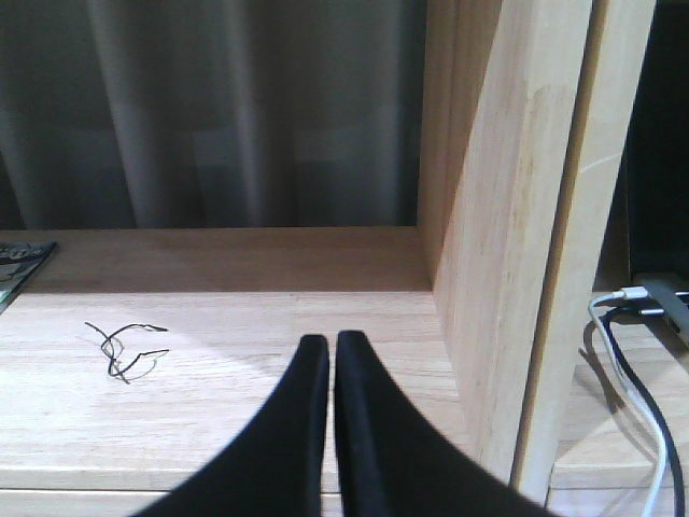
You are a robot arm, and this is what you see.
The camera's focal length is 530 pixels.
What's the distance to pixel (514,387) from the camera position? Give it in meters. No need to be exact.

0.25 m

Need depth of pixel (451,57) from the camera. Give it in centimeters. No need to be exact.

35 cm

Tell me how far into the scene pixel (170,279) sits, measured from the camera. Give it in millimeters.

453 mm

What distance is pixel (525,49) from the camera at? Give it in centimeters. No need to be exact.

20 cm

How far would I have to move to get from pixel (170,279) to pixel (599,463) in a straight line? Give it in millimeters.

337 mm

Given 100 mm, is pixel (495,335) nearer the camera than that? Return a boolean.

false

